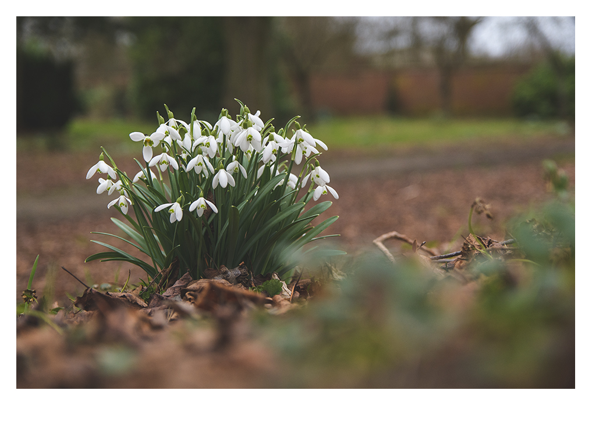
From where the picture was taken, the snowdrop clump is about 59.5 cm away.
